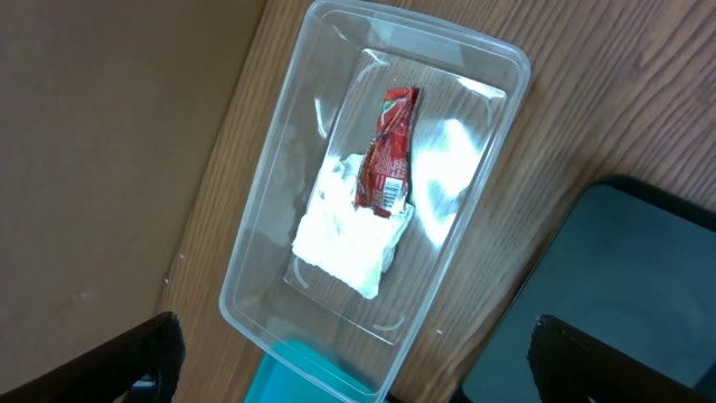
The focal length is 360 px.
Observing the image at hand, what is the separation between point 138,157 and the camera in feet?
1.284

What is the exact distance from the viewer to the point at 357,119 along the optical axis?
398 mm

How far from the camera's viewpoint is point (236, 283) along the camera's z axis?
36.2 cm

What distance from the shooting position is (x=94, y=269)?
0.413 m

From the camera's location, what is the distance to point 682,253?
297 mm

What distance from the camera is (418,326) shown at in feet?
1.260

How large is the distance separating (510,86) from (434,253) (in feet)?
0.581

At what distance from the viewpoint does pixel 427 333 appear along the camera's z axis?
0.388 metres

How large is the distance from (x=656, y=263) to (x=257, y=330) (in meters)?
0.362

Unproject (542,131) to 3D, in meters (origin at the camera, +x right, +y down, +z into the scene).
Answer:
(0.172, -0.063, 0.331)

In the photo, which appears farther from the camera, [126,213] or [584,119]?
[126,213]

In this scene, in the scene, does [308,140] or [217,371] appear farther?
[217,371]

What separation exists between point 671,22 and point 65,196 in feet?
1.807

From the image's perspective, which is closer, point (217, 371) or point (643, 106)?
point (643, 106)

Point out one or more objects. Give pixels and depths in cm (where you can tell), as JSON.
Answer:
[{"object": "red wrapper", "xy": [388, 151], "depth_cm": 35.1}, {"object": "crumpled napkin", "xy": [341, 235], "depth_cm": 39.1}, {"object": "clear tub", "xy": [492, 67]}]

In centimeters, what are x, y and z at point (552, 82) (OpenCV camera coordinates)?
(17.8, -10.6, 32.4)

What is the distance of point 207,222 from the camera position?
495mm

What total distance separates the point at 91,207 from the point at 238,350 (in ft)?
0.851
